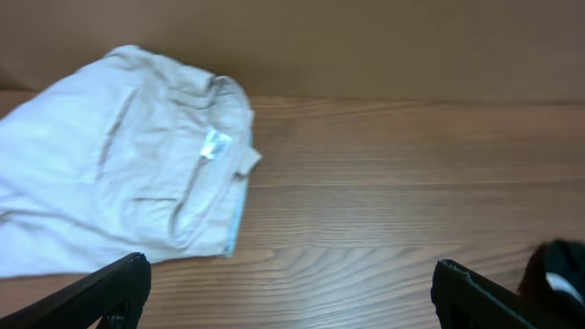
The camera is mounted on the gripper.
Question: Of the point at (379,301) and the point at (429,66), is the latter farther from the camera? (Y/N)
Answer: Y

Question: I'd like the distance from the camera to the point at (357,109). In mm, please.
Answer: 502 mm

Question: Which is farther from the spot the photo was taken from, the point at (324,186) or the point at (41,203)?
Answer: The point at (324,186)

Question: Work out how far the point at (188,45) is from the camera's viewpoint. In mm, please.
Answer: 393 mm

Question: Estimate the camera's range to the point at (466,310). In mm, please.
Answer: 78 mm

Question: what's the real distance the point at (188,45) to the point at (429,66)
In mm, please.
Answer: 347 mm

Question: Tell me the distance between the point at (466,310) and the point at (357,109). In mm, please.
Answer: 449 mm

